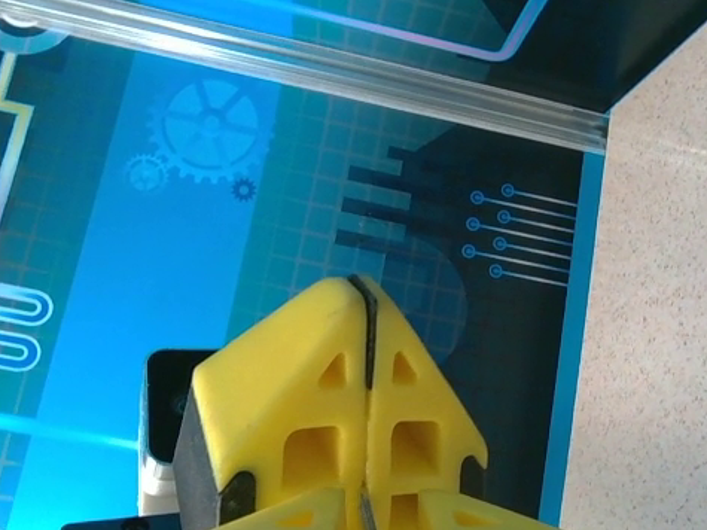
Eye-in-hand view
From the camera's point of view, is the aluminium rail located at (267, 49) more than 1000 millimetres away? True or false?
false
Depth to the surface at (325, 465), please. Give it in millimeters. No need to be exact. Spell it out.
ninety-nine millimetres
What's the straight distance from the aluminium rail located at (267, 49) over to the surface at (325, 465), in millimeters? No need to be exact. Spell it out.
seven hundred twenty-nine millimetres
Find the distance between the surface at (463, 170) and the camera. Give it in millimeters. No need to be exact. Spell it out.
seven hundred seventy millimetres
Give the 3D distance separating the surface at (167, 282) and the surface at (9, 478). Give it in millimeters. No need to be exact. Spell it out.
two hundred eighty-one millimetres
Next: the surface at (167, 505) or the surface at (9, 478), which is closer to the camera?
the surface at (167, 505)
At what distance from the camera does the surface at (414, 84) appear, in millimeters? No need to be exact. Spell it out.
seven hundred sixty-three millimetres
